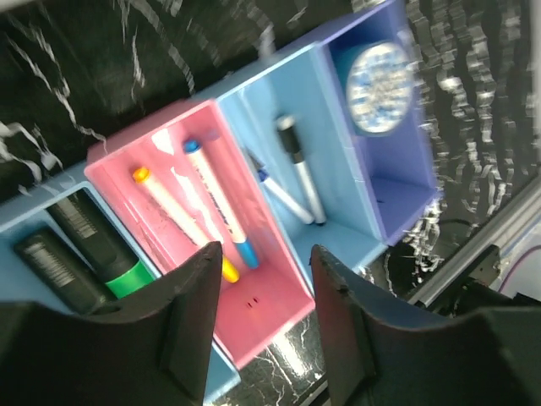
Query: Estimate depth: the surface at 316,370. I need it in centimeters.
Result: 39.6 centimeters.
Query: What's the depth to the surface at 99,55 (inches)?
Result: 8.1 inches.
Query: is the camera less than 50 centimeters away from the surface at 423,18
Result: Yep.
